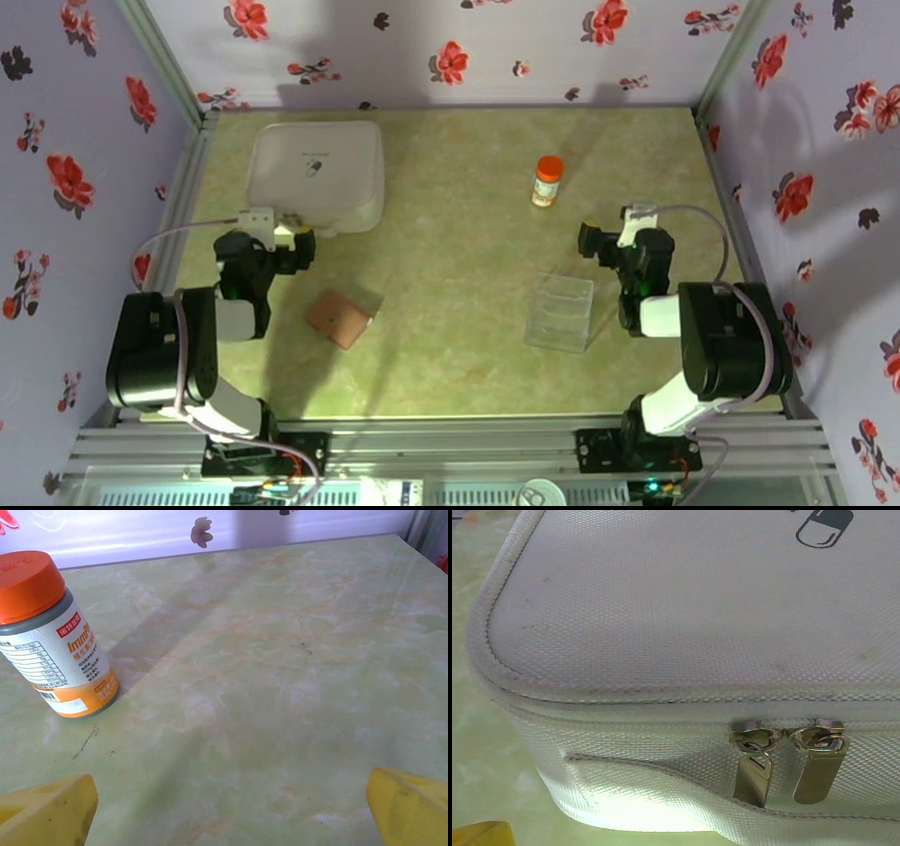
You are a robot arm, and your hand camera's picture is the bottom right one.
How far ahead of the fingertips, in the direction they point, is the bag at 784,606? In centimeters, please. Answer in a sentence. The fingertips would come level with the bag at 784,606 after a forward move of 5.3cm.
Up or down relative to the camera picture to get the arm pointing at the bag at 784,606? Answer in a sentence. In this camera frame, the fingers aim at the bag at 784,606 once they move up.
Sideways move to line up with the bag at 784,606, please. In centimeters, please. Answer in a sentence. Taken left-right from the claw, the bag at 784,606 is located 2.3cm to the right.
